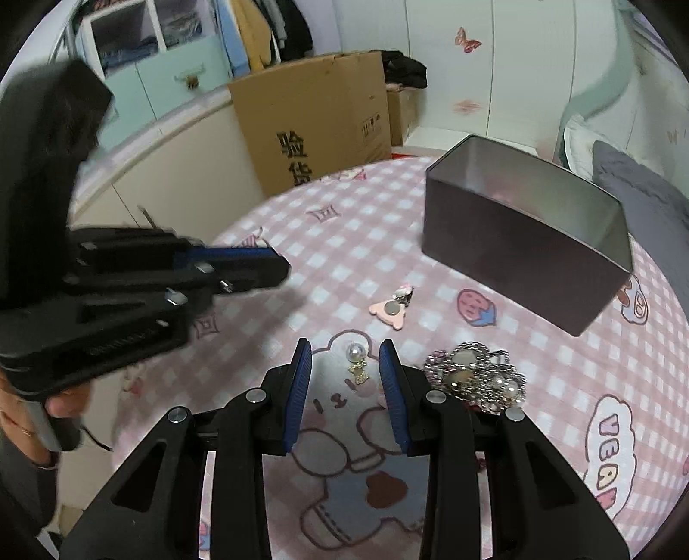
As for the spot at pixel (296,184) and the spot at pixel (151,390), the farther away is the spot at pixel (296,184).
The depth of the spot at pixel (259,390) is 7.8 cm.
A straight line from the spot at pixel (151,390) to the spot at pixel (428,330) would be 20.2 cm long.
